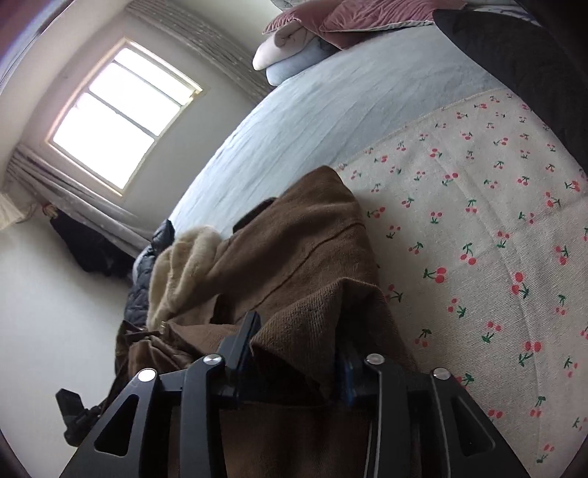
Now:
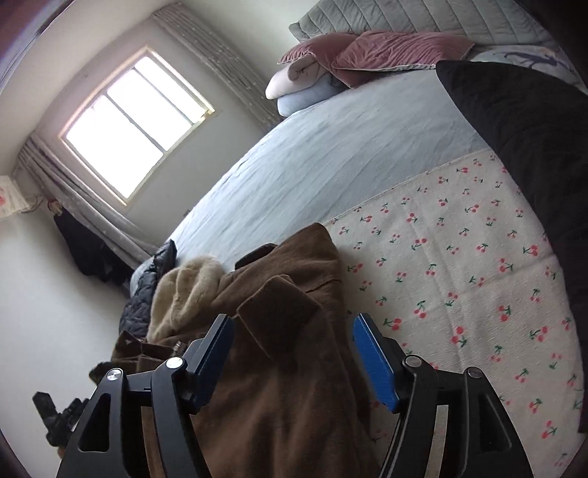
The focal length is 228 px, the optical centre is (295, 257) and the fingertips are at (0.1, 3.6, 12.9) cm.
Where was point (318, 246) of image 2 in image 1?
[330, 188]
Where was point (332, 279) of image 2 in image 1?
[353, 222]
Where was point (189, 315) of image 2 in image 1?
[185, 292]
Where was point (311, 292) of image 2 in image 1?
[329, 241]
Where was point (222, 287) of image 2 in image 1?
[219, 255]
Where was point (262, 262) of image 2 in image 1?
[262, 217]
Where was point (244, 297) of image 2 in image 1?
[243, 260]
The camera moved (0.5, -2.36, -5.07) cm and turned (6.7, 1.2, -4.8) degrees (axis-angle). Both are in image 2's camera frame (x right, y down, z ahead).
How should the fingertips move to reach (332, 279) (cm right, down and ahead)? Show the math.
Same point in image 1: (353, 222)
Lens distortion: small
Corrected for the turn = (353, 222) rotated by (-6.7, -1.2, 4.8) degrees = (349, 254)
Disparity in y = 254 - 279 = -25 px
Pixels from centre = 254 - 257 = -3 px
Depth = (focal length · move down - pixels from centre · move ahead) / disparity = (228 · (-2.36) - (-3) · (-5.07)) / (-25) = (-538.08 - 15.21) / (-25) = -553.29 / (-25) = 22.1 cm
Right of the camera = (x - centre x) · depth / focal length = (332 - 295) · 22.1 / 228 = 3.6 cm
Down from the camera = (y - centre y) · depth / focal length = (279 - 257) · 22.1 / 228 = 2.1 cm
From the fingertips = (right, down, depth) - fingertips = (3.6, 2.1, 22.1) - (0.1, 3.6, 12.9) = (3.5, -1.5, 9.2) cm
Would closing now pinch that exact spot? no
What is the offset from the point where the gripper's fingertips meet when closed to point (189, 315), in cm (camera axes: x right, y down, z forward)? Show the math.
Same point in image 1: (185, 292)
Lens distortion: too large to triangulate
Depth by eye ≈ 32.7 cm
Right of the camera ≈ -16.8 cm
Down from the camera ≈ 9.2 cm
From the fingertips = (right, down, depth) - fingertips = (-16.8, 9.2, 32.7) - (0.1, 3.6, 12.9) = (-16.9, 5.6, 19.8) cm
Would closing now pinch that exact spot? no
